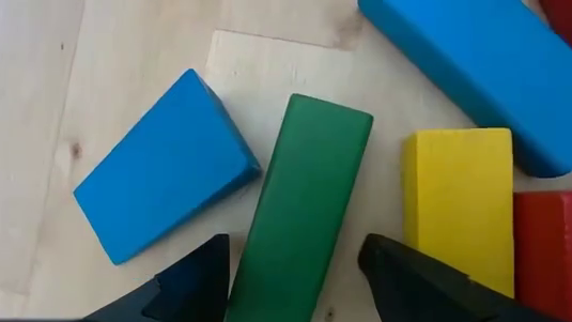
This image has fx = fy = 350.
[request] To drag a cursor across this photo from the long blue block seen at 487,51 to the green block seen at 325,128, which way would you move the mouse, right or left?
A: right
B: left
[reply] B: left
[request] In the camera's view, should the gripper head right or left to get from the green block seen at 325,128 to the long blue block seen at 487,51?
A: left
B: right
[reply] B: right
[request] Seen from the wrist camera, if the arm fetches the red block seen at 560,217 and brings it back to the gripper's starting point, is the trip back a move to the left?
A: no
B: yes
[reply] B: yes
